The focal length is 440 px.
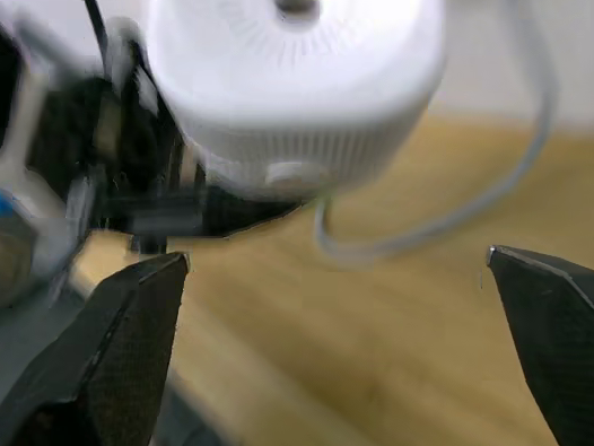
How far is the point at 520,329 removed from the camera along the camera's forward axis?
89 mm

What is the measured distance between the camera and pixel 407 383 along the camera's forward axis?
0.290 meters

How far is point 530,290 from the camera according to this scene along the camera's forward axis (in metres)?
0.085

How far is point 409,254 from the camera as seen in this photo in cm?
34.4

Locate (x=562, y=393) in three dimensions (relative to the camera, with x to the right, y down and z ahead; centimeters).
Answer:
(4.5, 2.9, 7.4)

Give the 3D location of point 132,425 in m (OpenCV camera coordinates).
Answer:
(-0.027, 0.033, 0.071)

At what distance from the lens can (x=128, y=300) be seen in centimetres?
7.3

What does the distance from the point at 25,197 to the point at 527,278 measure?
154 millimetres

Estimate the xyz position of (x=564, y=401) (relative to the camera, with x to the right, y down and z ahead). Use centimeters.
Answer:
(4.5, 3.0, 7.3)

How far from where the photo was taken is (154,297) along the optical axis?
0.081m

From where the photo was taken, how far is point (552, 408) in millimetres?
77

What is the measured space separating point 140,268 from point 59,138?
0.096m

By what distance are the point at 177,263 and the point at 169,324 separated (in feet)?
0.042

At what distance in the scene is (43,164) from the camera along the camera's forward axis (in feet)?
0.496

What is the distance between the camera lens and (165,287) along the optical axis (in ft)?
0.286

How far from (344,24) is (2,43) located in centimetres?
11.3
